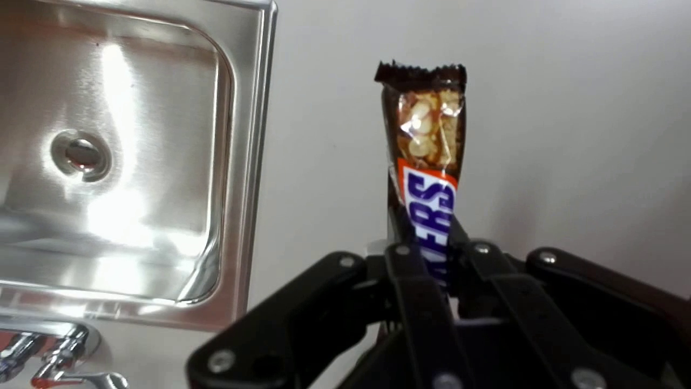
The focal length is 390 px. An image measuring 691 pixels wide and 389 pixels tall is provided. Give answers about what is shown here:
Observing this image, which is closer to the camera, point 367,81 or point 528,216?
point 367,81

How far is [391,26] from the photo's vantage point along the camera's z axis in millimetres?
350

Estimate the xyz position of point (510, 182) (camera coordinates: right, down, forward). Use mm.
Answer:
(168, -7, 409)

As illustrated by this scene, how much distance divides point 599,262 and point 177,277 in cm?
50.3

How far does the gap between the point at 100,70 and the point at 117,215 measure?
0.184 metres

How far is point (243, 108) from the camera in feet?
1.208

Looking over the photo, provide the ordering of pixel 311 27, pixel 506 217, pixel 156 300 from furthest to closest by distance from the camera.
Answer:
pixel 156 300, pixel 506 217, pixel 311 27

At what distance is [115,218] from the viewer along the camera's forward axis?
0.521 metres

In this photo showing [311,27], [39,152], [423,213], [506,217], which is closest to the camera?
[423,213]

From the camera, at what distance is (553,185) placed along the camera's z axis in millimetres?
411

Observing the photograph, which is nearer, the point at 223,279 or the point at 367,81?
the point at 367,81

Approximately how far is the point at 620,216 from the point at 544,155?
11.9 centimetres

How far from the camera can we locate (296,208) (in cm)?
41.2

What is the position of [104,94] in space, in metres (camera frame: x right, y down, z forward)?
(-0.291, -0.113, 0.469)

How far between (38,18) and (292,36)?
303 mm

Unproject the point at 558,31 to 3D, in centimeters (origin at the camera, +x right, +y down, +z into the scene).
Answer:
(18.9, -14.3, 35.6)

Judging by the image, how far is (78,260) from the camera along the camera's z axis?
0.491 m

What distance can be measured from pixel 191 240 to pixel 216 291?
10.3 cm

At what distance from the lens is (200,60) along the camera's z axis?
17.66 inches

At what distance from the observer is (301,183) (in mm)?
402

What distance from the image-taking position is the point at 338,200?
0.410 metres

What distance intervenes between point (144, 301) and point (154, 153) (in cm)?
17.9

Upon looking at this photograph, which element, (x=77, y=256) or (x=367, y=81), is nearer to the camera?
(x=367, y=81)
